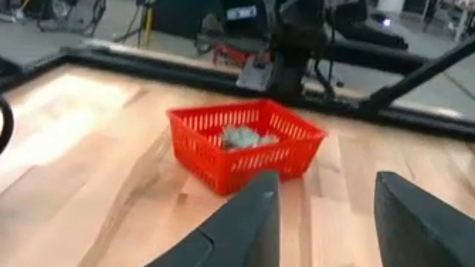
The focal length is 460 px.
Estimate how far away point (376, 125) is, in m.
0.676
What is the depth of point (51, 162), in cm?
43.1
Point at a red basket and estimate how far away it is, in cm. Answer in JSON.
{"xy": [221, 168], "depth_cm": 42.7}
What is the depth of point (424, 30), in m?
4.132
